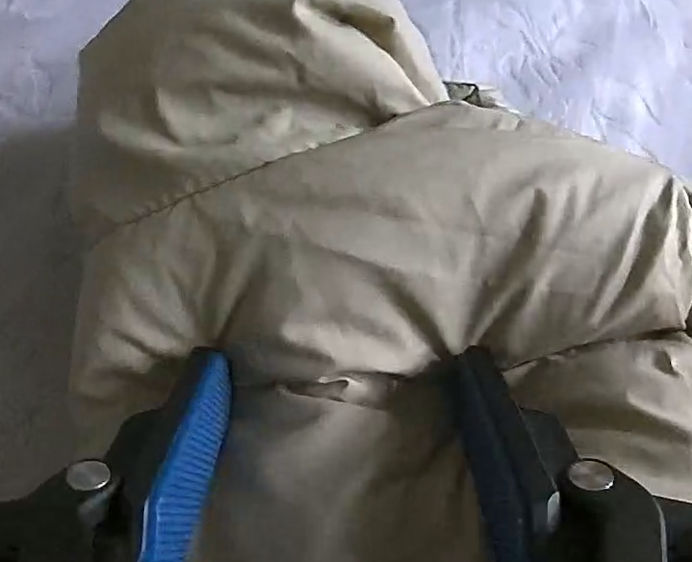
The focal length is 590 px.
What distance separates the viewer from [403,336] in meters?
0.121

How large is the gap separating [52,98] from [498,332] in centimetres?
18.2

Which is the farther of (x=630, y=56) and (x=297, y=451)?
(x=630, y=56)

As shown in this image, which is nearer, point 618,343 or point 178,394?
point 178,394

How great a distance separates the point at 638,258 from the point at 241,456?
9.6cm

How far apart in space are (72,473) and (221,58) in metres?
0.093

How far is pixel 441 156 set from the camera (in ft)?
0.409

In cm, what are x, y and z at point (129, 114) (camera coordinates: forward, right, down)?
(12.8, -5.1, -3.8)

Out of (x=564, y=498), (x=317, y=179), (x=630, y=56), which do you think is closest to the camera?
(x=564, y=498)

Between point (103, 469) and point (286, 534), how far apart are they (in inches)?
2.14

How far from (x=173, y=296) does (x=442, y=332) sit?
55mm

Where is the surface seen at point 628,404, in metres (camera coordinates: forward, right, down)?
(0.114, 0.059, 0.027)

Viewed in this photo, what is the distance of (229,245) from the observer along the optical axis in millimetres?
119

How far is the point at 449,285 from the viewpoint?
0.393 feet

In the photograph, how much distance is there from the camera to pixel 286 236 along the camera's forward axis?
118mm

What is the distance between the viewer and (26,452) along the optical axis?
0.159 meters

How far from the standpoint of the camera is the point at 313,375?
4.76 inches

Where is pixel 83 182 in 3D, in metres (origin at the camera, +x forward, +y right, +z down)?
(0.134, -0.064, -0.023)

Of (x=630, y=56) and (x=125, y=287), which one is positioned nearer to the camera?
(x=125, y=287)

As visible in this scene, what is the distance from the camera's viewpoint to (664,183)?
5.00 inches

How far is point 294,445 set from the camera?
123mm

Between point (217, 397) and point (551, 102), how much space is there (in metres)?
0.178

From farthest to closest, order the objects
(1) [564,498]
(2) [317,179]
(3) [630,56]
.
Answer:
(3) [630,56], (2) [317,179], (1) [564,498]
